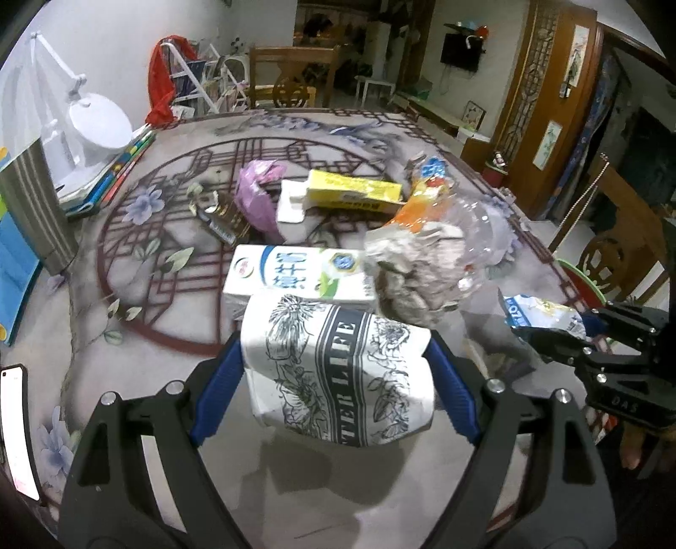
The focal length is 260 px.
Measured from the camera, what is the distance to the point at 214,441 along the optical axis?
0.132m

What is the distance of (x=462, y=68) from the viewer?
2.217 meters

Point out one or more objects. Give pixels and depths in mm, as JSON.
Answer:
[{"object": "white milk carton", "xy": [295, 275], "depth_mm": 189}, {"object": "yellow box", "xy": [355, 194], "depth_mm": 271}, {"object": "worktop", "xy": [126, 380], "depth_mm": 143}, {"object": "pink bag", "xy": [257, 198], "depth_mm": 205}, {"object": "printed paper cup", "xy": [338, 372], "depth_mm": 92}]

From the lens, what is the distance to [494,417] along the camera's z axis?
0.056 metres

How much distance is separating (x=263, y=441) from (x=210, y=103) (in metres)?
1.156

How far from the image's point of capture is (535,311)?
0.150 m

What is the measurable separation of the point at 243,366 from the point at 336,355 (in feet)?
0.138

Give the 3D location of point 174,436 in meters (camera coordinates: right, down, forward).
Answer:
(-0.044, 0.047, 0.049)

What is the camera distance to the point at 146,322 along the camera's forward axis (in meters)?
0.182

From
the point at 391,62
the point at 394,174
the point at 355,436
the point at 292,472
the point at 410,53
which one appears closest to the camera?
the point at 355,436

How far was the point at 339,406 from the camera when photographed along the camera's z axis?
0.095m

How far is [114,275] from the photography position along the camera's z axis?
20.6 cm

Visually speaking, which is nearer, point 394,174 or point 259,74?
point 394,174

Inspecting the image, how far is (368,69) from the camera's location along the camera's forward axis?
392.0 cm

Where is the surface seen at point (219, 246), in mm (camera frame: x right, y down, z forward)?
(-122, -19, 252)

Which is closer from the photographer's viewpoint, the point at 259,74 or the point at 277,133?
the point at 277,133

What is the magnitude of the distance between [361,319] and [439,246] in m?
0.095

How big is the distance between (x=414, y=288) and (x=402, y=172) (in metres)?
0.301
